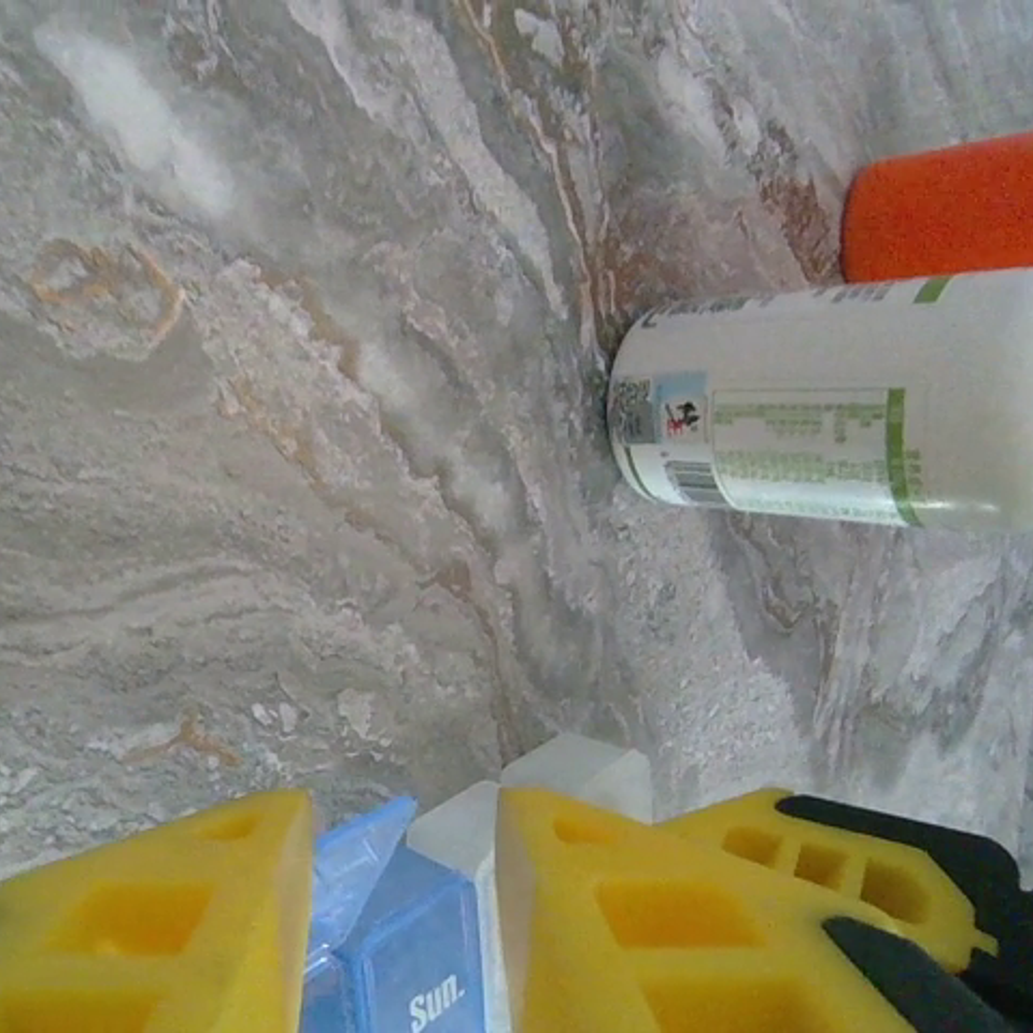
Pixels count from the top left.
Input: Which would a tape measure from the camera show a smaller reading for, the white bottle at <909, 399> or the orange bottle at <971, 205>?
Output: the white bottle
Input: A rangefinder aimed at the orange bottle at <971, 205> accidentally measured the white bottle at <909, 399> instead. Is the resulting reading for the orange bottle at <971, 205> too high or too low?
Output: too low
Input: Want the white bottle at <909, 399> farther from the image centre? Push it from which side, right or left?
Output: left
